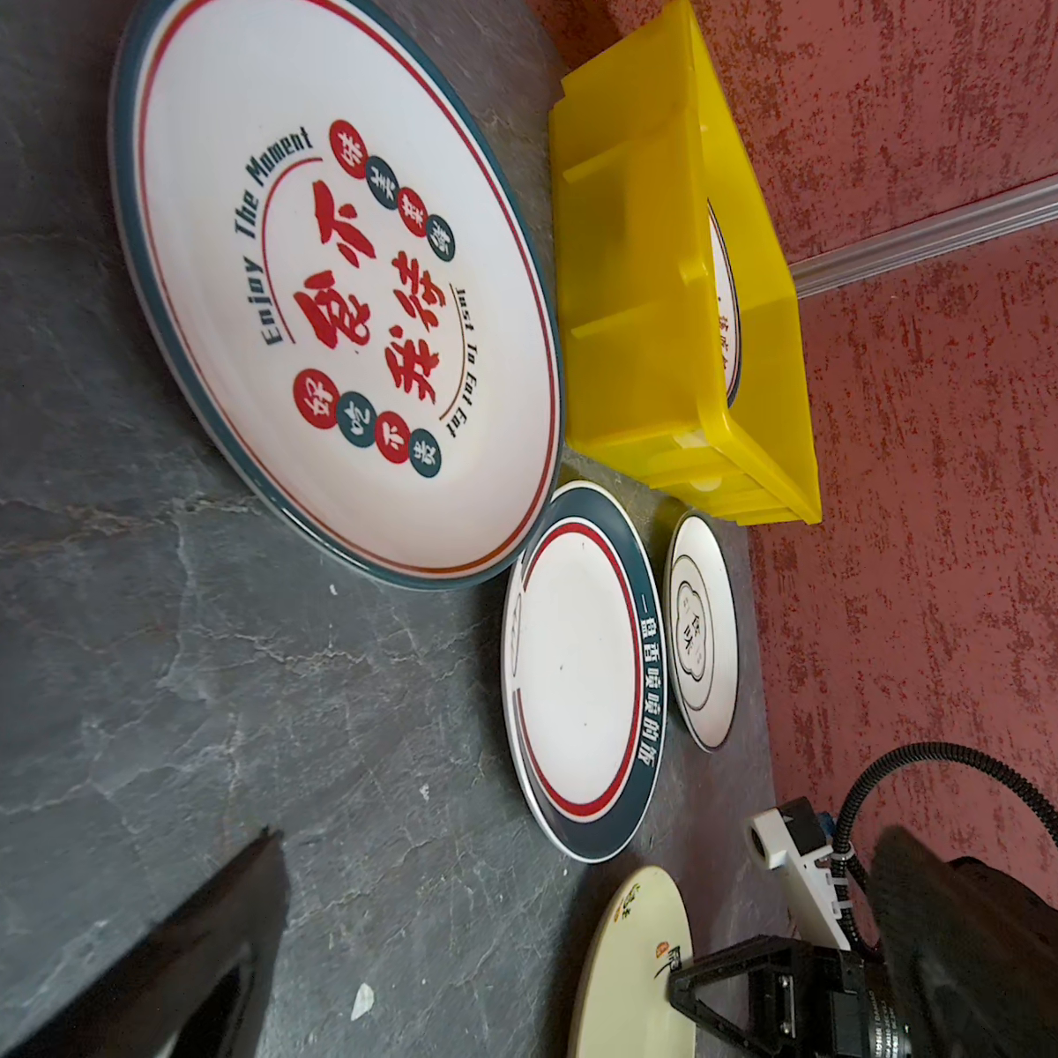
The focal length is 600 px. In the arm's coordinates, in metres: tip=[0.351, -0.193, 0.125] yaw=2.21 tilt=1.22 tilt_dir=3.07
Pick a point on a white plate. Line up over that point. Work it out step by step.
White plate: at (583, 622)
Where the gripper would land: (166, 828)
Offset right in the picture ≈ 0.199 m
Offset up in the picture ≈ 0.079 m
Picture right, in the arm's axes = (cos(yaw), sin(yaw)) = (cos(2.21), sin(2.21)) = (-0.597, 0.803)
Picture up, in the arm's axes = (-sin(yaw), cos(yaw)) = (-0.803, -0.597)
Move = offset right × picture right + offset up × picture up = 0.199 × (-0.597, 0.803) + 0.079 × (-0.803, -0.597) = (-0.182, 0.113) m
New position = tip + move = (0.351, -0.193) + (-0.182, 0.113) = (0.169, -0.080) m
Distance to move = √((-0.182)² + 0.113²) = 0.214 m
Lined up to begin with (within 0.02 m)? 0.214 ≥ 0.02, so no
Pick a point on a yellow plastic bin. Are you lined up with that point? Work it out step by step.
Yellow plastic bin: at (648, 152)
Where the gripper would land: (166, 828)
Offset right in the picture ≈ 0.147 m
Offset up in the picture ≈ 0.310 m
Picture right, in the arm's axes = (cos(yaw), sin(yaw)) = (cos(2.21), sin(2.21)) = (-0.597, 0.803)
Picture up, in the arm's axes = (-sin(yaw), cos(yaw)) = (-0.803, -0.597)
Move = offset right × picture right + offset up × picture up = 0.147 × (-0.597, 0.803) + 0.310 × (-0.803, -0.597) = (-0.337, -0.067) m
New position = tip + move = (0.351, -0.193) + (-0.337, -0.067) = (0.014, -0.260) m
Distance to move = √((-0.337)² + (-0.067)²) = 0.344 m
Lined up (within 0.02 m)? 0.344 ≥ 0.02, so no
